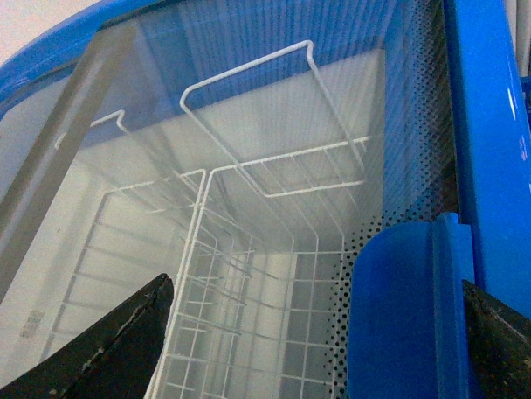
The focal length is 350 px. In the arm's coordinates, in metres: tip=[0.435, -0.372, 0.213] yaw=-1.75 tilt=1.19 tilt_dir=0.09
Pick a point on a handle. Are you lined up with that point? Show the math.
Handle: at (402, 325)
Spot straight below the gripper: (348, 313)
Offset right in the image ~ 0.018 m
Offset up in the image ~ -0.007 m
Image right, in the arm's axes = (cos(yaw), sin(yaw)) = (cos(-1.75), sin(-1.75)) = (-0.178, -0.984)
Image up, in the arm's axes = (-sin(yaw), cos(yaw)) = (0.984, -0.178)
Move = offset right * image right + offset up * image up = 0.018 * (-0.178, -0.984) + (-0.007) * (0.984, -0.178) = (-0.010, -0.016) m
Target = tip + move = (0.435, -0.372) + (-0.010, -0.016) = (0.425, -0.388) m
Length of the move = sqrt((-0.010)**2 + (-0.016)**2) = 0.019 m
Lined up (within 0.02 m)? 0.019 < 0.02, so yes
